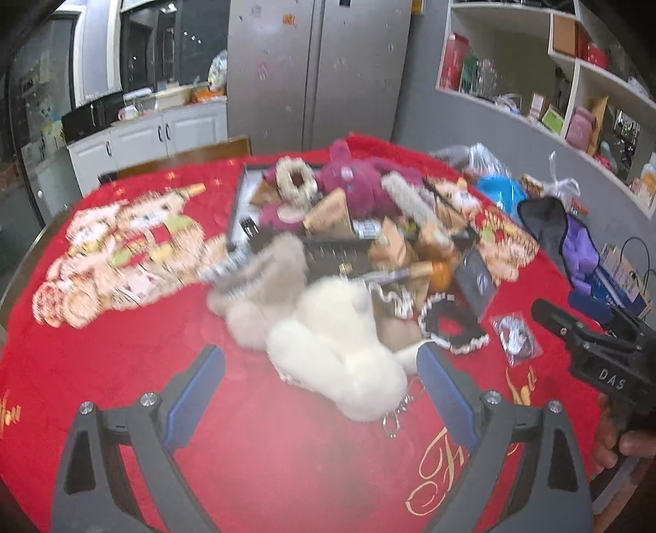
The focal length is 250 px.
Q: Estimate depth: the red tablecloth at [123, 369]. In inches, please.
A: 6.4 inches
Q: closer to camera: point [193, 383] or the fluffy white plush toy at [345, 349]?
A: Point [193, 383]
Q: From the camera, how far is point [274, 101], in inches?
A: 39.6 inches
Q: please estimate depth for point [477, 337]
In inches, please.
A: 7.7 inches
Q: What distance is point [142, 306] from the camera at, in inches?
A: 8.4 inches
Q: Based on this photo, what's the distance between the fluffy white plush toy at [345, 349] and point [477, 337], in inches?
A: 5.4 inches
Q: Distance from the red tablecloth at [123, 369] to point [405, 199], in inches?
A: 14.3 inches
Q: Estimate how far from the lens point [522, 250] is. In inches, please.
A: 13.5 inches
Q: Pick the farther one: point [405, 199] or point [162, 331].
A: Point [405, 199]
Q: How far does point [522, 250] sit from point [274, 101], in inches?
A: 46.9 inches
